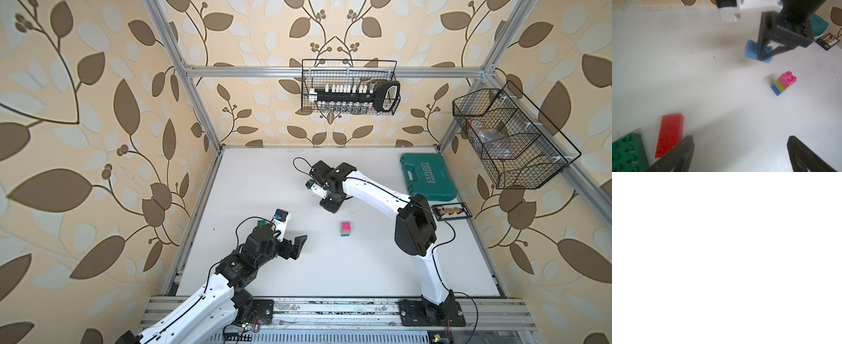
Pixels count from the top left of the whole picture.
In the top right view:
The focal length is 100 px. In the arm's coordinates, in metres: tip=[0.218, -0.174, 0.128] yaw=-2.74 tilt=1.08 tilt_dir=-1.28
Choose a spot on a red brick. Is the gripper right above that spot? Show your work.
Red brick: at (670, 135)
Where the gripper would land: (728, 148)
Gap right in the picture ≈ -0.105 m
Gap up in the picture ≈ 0.016 m
Picture right, in the arm's axes = (cos(yaw), sin(yaw)) = (cos(-2.74), sin(-2.74)) = (-0.920, -0.391)
Picture up, in the arm's axes = (-sin(yaw), cos(yaw)) = (0.391, -0.920)
Move = gap right × picture right + gap up × picture up = -0.105 × (-0.920, -0.391) + 0.016 × (0.391, -0.920) = (0.103, 0.026) m
Goal = tip + move = (0.218, -0.174) + (0.103, 0.026) = (0.321, -0.148) m
Distance to move = √(0.103² + 0.026²) = 0.106 m
Lined up (within 0.02 m)? 0.106 ≥ 0.02, so no
